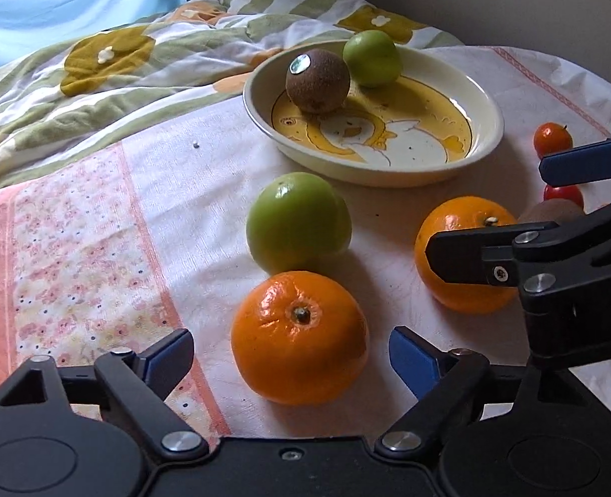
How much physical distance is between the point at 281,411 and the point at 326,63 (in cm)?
23.8

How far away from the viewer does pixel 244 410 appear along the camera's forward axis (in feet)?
0.52

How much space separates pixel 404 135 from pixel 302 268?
0.15m

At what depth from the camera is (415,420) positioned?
68mm

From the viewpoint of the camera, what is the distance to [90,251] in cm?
21.1

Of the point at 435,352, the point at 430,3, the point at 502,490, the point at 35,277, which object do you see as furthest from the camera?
the point at 430,3

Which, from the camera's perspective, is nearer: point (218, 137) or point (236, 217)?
point (236, 217)

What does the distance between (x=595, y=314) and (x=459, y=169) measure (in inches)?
6.49

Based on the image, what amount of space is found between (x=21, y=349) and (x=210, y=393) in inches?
4.88

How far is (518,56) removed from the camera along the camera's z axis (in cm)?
38.2

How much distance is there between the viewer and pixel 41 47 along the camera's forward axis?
95.8cm

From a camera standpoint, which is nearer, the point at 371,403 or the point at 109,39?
the point at 371,403

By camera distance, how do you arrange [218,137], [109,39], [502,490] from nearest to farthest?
[502,490] < [218,137] < [109,39]

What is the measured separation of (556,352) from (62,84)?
97.7cm

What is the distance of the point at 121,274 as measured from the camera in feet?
0.66

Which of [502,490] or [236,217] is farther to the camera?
[236,217]

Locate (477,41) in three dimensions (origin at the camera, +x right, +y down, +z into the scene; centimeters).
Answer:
(50.6, -60.0, 88.3)

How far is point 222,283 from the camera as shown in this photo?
198 mm

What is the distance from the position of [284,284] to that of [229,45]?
73.6 centimetres

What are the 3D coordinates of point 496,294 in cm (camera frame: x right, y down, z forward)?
(9.1, 2.2, 16.0)

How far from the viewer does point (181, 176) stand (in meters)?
0.25

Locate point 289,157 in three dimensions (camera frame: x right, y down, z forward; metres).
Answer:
(-0.011, -0.063, 0.257)

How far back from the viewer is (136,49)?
703 mm
